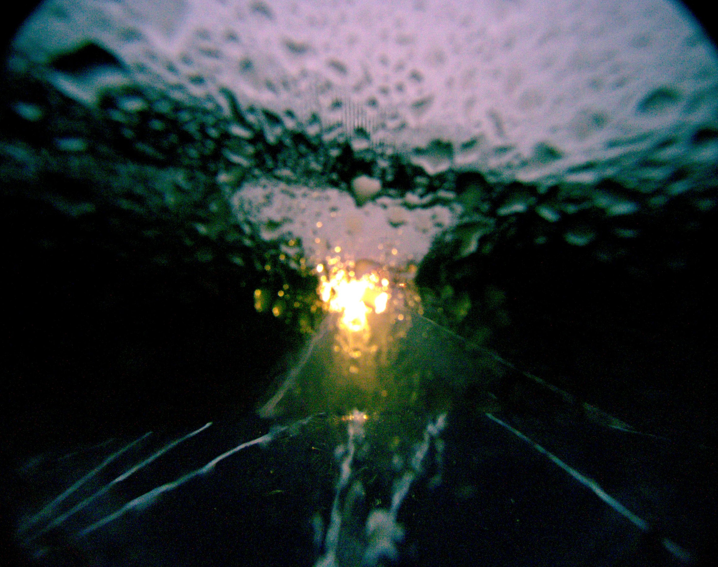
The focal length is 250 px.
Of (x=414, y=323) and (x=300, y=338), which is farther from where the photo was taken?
(x=414, y=323)

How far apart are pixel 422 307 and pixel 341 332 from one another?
7.32 metres

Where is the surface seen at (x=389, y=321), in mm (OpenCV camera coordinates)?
(1141, 1398, 9989)

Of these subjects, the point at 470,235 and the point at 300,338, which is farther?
the point at 470,235

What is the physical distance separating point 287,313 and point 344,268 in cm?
1063

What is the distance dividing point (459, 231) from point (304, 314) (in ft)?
93.7

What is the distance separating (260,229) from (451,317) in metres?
46.3

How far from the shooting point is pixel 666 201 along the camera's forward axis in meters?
23.8

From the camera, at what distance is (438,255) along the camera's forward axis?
43328mm

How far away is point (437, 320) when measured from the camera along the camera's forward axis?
975 cm

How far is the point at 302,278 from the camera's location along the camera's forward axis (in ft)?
110

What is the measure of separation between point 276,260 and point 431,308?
17183 mm

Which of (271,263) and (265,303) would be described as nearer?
(265,303)

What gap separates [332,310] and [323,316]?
268cm

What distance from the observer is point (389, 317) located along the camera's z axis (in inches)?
425

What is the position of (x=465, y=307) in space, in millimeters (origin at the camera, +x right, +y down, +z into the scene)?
(5600, 1124, 13422)

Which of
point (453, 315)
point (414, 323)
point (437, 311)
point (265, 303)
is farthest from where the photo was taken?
point (265, 303)

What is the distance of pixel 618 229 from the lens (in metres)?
16.7

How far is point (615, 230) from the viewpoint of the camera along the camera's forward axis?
1683cm

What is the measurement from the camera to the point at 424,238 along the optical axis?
42757 millimetres

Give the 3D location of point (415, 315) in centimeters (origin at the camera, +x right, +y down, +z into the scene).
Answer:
(243, 130, 1113)

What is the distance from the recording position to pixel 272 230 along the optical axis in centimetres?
6045

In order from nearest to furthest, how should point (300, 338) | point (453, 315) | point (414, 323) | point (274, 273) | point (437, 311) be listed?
point (300, 338), point (414, 323), point (453, 315), point (437, 311), point (274, 273)
